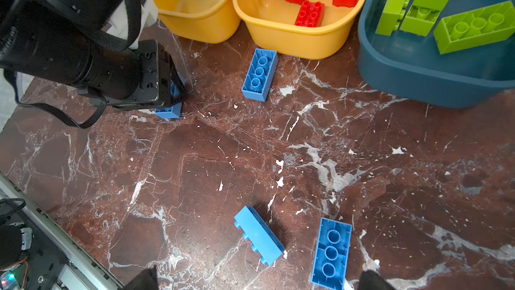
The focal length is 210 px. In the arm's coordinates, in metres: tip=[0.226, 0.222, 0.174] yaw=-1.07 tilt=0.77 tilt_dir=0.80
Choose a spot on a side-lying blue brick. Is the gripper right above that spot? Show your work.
Side-lying blue brick: pixel (265, 59)
Going straight down, the gripper lands at: (290, 242)
Offset right in the picture ≈ -0.019 m
Offset up in the picture ≈ 0.229 m
Picture right, in the arm's axes = (cos(yaw), sin(yaw)) = (cos(-1.07), sin(-1.07)) = (0.480, -0.877)
Picture up, in the arm's axes = (-sin(yaw), cos(yaw)) = (0.877, 0.480)
Move = offset right · picture right + offset up · picture up = -0.019 · (0.480, -0.877) + 0.229 · (0.877, 0.480) = (0.192, 0.127) m
Target = tip + move = (0.226, 0.222) + (0.192, 0.127) = (0.418, 0.349) m
Length of the move = √(0.192² + 0.127²) = 0.230 m
Lined up (within 0.02 m)? 0.230 ≥ 0.02, so no
